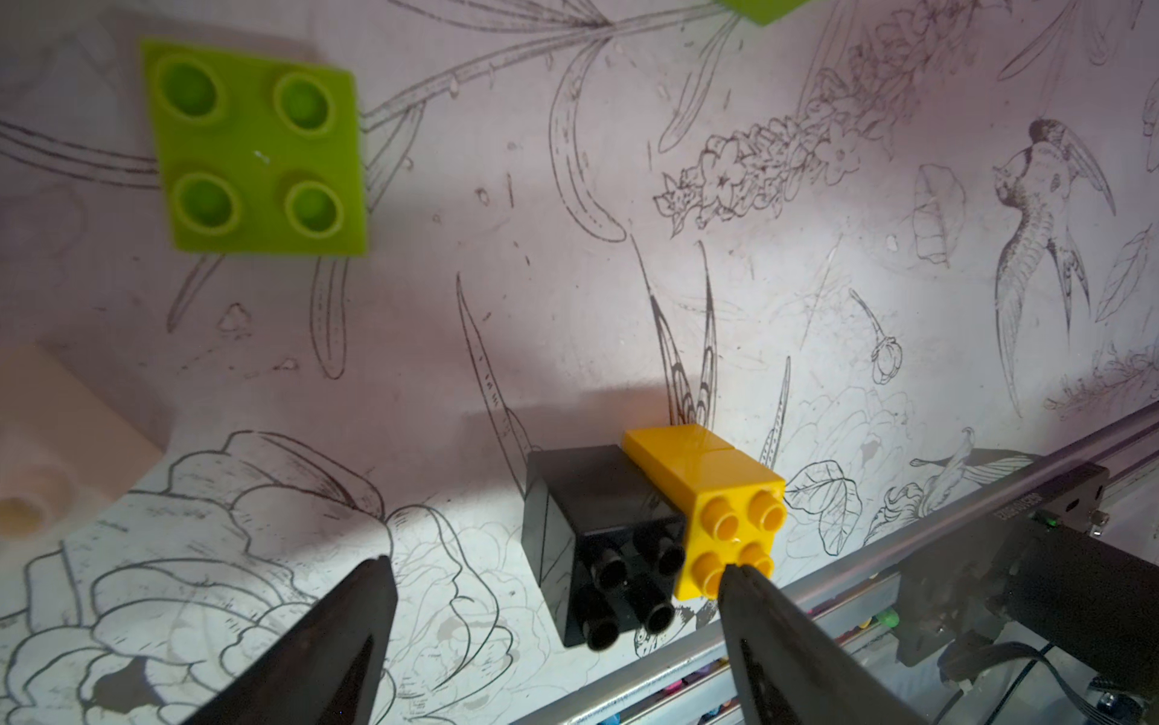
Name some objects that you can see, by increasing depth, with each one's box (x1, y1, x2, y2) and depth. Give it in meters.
1. green toy block: [141, 39, 367, 255], 0.072 m
2. black toy block: [522, 445, 686, 651], 0.097 m
3. yellow toy block: [622, 425, 787, 601], 0.109 m

